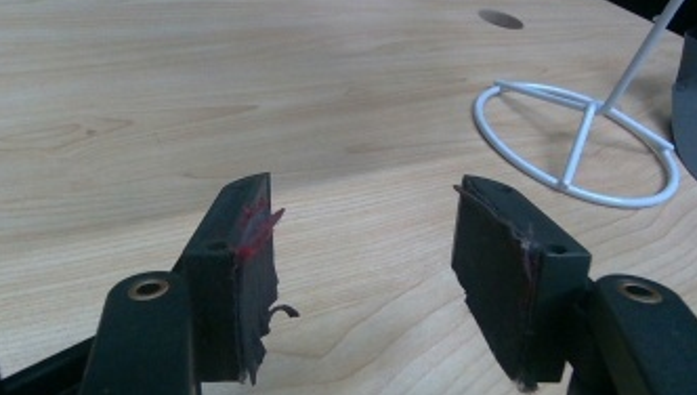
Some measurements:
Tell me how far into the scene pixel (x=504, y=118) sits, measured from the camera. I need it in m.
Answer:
About 0.326 meters
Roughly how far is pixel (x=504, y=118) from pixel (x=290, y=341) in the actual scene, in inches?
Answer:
About 9.2 inches
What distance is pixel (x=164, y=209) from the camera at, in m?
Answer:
About 0.200 meters
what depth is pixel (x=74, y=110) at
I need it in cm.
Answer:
About 23.8 centimeters
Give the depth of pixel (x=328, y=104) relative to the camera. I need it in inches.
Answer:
About 11.6 inches
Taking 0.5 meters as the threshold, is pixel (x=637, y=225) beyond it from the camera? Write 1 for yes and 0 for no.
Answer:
0
